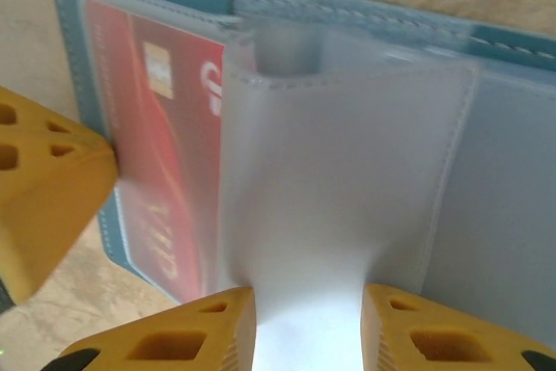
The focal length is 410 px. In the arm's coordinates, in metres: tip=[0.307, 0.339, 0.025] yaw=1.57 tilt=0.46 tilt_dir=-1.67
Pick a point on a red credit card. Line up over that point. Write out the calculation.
Red credit card: pixel (158, 70)
Going straight down, the gripper lands at: (309, 304)
Gap right in the image ~ -0.040 m
Gap up in the image ~ 0.049 m
Image right, in the arm's axes = (cos(yaw), sin(yaw)) = (cos(1.57), sin(1.57)) = (0.001, 1.000)
Image up, in the arm's axes = (-sin(yaw), cos(yaw)) = (-1.000, 0.001)
Move = gap right * image right + gap up * image up = -0.040 * (0.001, 1.000) + 0.049 * (-1.000, 0.001) = (-0.049, -0.040) m
New position = tip + move = (0.307, 0.339) + (-0.049, -0.040) = (0.258, 0.299) m
Length of the move = sqrt((-0.049)**2 + (-0.040)**2) = 0.063 m
Lined up already (within 0.02 m)? 0.063 >= 0.02, so no
